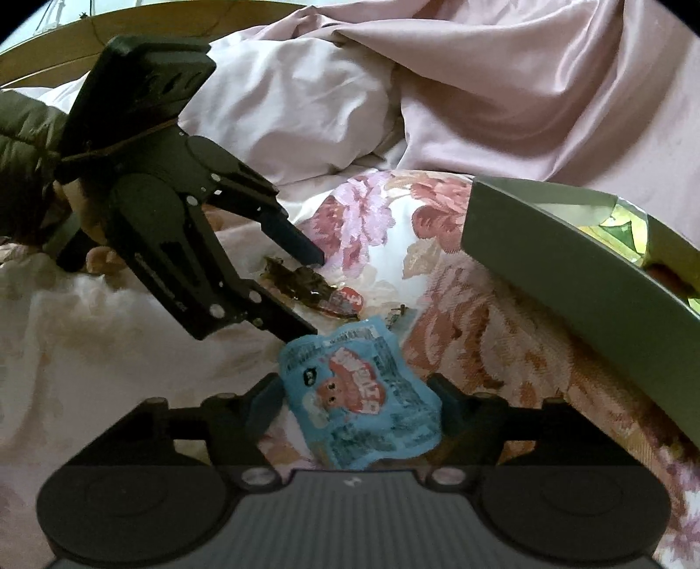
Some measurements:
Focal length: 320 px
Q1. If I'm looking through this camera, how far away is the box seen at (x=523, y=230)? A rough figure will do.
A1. approximately 11cm

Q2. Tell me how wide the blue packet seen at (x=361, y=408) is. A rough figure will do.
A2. approximately 5cm

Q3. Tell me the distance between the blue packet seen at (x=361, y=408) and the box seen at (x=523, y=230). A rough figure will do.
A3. approximately 9cm

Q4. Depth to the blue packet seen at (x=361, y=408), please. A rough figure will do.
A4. approximately 12cm

